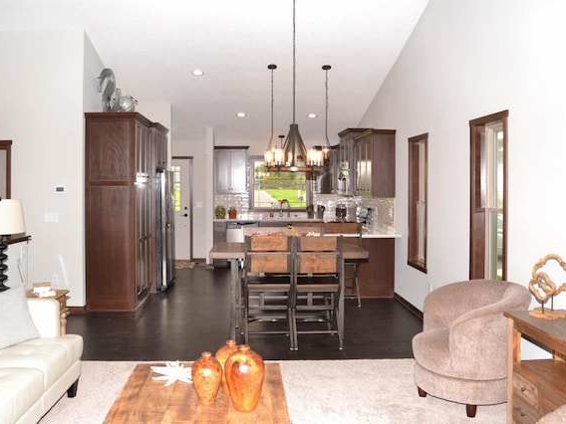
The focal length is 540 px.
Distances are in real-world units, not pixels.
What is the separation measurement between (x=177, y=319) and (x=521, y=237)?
3645 mm

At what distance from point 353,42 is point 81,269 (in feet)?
14.1

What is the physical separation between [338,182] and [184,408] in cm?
774

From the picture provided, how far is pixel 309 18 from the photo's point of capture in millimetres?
6254

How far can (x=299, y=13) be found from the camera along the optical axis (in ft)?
20.2

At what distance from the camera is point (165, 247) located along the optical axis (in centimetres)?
799

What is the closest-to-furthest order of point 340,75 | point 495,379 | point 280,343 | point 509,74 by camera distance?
point 495,379, point 509,74, point 280,343, point 340,75

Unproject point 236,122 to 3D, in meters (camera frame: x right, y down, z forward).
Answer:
(-0.85, -1.64, 9.90)

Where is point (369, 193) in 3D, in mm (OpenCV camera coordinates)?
(1181, -252, 7337)

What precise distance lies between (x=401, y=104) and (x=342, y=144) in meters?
1.95

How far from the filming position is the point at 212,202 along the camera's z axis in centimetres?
1039

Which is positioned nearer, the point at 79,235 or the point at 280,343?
the point at 280,343

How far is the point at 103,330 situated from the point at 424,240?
3.77m

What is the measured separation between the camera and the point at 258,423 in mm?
2285

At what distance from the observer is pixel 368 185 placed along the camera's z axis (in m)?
7.40

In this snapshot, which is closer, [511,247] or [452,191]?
[511,247]

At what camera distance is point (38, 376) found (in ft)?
9.59

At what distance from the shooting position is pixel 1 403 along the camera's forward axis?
8.28 ft

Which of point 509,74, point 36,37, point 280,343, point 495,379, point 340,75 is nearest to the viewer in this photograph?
point 495,379

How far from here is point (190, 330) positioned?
540 centimetres

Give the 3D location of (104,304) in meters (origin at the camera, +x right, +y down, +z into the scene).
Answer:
(-2.07, 1.07, 6.25)

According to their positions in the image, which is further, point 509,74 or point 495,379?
point 509,74

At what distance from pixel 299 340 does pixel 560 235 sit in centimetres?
258
